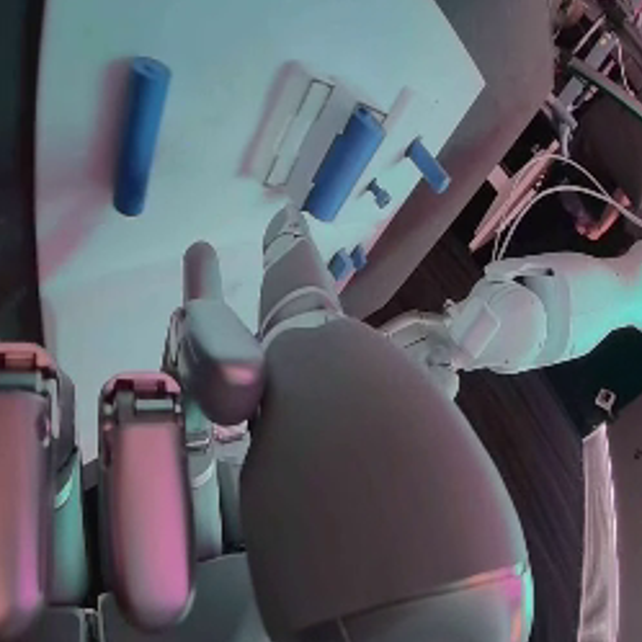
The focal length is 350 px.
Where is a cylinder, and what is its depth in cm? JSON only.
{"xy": [140, 132], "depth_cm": 10.4}
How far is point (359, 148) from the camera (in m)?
0.177
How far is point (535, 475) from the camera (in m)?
1.666
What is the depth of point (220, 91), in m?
0.130
